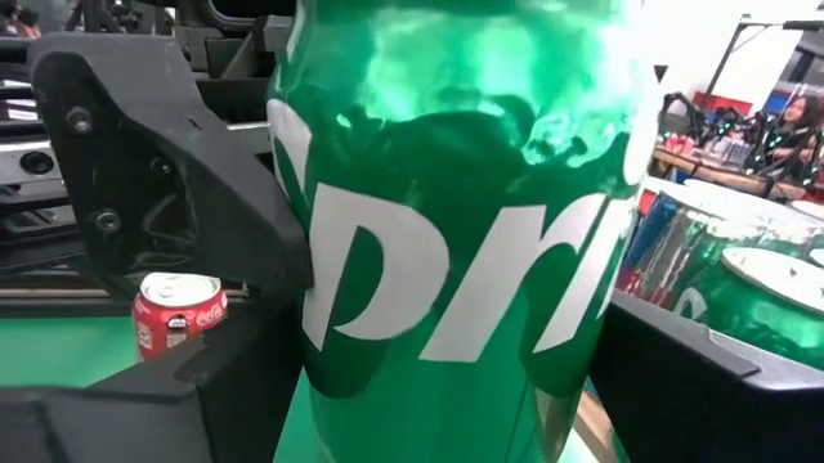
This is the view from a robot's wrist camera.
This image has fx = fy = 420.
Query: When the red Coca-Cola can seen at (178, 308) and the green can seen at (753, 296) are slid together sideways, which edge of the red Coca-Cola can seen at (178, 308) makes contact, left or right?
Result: right
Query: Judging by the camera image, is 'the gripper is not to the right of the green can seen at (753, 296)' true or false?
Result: true
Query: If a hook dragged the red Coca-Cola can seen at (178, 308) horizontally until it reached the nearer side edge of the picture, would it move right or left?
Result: left
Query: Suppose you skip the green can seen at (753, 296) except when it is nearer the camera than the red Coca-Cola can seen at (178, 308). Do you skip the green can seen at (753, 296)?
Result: no
